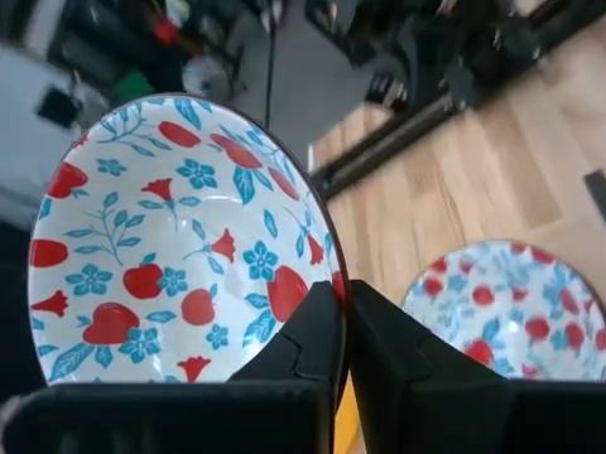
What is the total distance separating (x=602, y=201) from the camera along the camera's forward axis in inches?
10.09

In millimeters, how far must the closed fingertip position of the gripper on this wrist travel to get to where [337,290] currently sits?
13

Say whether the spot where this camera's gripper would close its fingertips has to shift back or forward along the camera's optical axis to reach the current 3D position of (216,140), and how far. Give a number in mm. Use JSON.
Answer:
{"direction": "forward", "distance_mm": 23}

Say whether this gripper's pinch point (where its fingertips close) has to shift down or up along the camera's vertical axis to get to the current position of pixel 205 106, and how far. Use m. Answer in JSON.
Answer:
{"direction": "up", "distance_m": 0.056}

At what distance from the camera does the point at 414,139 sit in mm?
675

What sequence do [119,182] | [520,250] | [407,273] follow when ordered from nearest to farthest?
1. [119,182]
2. [520,250]
3. [407,273]

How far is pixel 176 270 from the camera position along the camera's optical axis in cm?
16.0

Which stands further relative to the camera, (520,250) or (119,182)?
(520,250)

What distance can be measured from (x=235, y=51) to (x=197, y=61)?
1.755 feet

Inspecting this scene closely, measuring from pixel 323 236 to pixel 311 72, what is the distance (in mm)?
3647

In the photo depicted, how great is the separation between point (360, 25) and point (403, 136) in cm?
30.4

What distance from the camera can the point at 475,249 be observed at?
25.6cm

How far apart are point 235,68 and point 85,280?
5.384 m

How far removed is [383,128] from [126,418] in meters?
0.740

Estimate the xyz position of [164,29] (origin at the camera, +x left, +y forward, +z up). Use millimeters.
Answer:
(1617, 4786, 2312)

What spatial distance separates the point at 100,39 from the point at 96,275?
531.0cm

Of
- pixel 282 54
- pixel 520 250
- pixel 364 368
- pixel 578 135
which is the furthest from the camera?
pixel 282 54

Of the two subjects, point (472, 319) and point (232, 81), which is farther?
point (232, 81)

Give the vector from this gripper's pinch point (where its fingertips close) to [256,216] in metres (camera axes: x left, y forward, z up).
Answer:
(0.027, 0.033, 0.024)

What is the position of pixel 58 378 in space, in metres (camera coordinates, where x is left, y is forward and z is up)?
(0.088, 0.147, -0.055)

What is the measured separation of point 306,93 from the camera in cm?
338.0

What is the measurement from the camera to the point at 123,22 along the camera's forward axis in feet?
15.078

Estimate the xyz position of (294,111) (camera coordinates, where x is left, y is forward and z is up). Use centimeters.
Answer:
(6.7, 340.7, 95.9)

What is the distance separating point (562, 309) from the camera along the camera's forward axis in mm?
231

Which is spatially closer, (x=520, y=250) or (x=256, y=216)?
(x=256, y=216)

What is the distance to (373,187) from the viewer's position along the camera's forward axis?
713 millimetres

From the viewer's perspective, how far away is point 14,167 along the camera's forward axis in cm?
341.7
